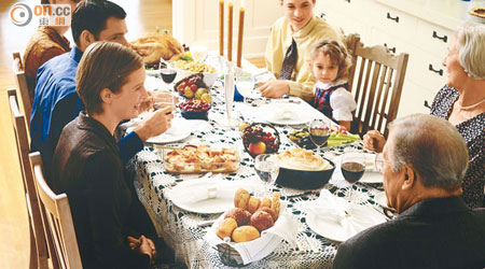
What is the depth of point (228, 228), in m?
1.36
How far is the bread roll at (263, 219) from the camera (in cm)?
136.8
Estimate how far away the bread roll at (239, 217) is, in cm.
139.0
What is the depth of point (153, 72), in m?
2.76
